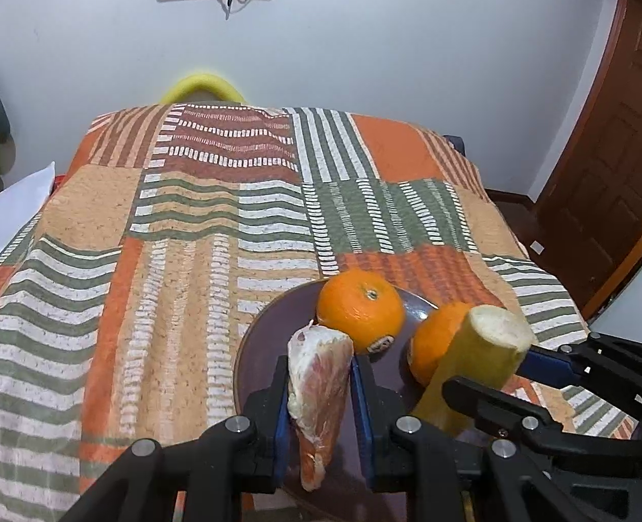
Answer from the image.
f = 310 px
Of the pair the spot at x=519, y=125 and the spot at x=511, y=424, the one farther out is the spot at x=519, y=125.
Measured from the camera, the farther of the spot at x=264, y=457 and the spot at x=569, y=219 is the spot at x=569, y=219.
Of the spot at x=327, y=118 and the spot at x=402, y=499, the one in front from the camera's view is the spot at x=402, y=499.
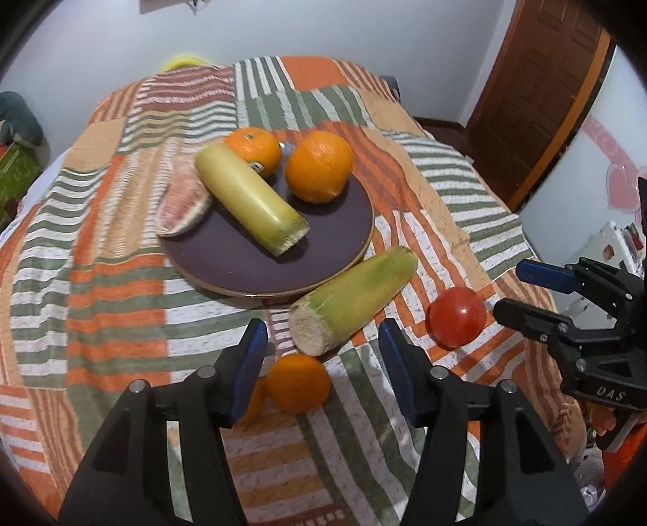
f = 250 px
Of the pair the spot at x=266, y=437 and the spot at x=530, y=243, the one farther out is the spot at x=530, y=243.
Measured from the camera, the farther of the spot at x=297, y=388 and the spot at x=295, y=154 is the spot at x=295, y=154.
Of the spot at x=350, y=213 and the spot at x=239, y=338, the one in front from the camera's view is the spot at x=239, y=338.
